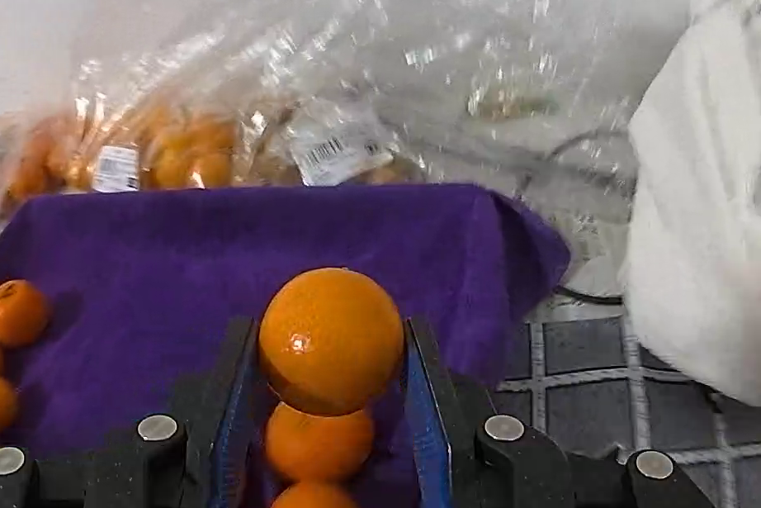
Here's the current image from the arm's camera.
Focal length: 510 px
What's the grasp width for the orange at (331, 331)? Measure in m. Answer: Approximately 0.033 m.
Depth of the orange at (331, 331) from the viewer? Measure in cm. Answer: Approximately 10.2 cm.
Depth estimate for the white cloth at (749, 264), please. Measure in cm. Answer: Approximately 13.5 cm.
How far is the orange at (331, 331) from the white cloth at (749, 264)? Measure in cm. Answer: Approximately 15.2 cm.
